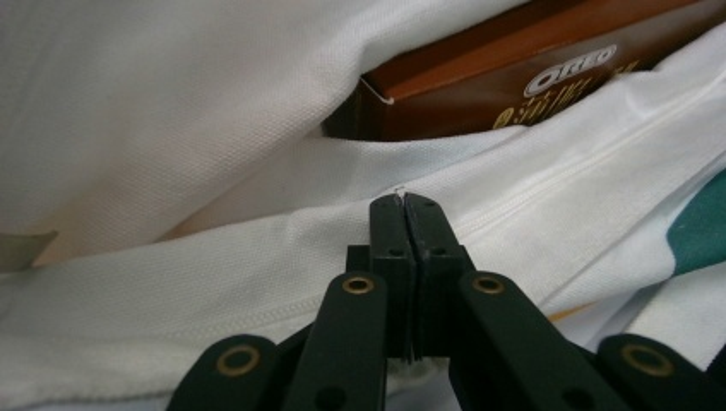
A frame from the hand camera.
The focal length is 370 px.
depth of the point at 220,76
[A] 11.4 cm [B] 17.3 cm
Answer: A
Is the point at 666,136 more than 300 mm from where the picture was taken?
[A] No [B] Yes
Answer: A
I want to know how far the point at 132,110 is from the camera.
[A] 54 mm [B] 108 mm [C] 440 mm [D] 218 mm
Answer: B
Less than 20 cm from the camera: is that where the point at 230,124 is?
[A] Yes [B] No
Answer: A
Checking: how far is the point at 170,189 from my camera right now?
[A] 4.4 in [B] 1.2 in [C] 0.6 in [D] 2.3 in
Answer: A
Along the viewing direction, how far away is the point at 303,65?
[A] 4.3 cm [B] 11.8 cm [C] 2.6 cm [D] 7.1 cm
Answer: B
